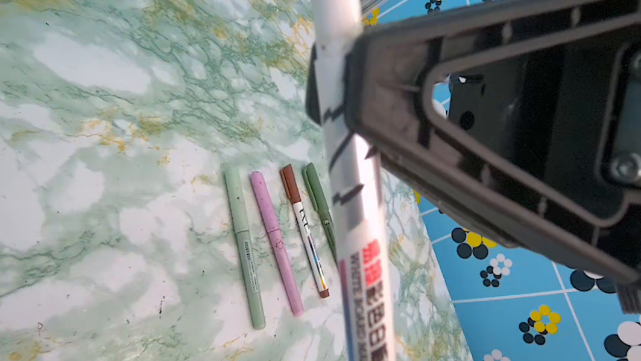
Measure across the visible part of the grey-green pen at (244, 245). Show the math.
Real size ≈ 13.8 cm
Opposite edges: (230, 166), (260, 328)
Apparent size = sqrt((260 - 230)^2 + (328 - 166)^2) = 165 px
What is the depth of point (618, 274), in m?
0.090
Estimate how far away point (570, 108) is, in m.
0.097
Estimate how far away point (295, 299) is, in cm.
38.9
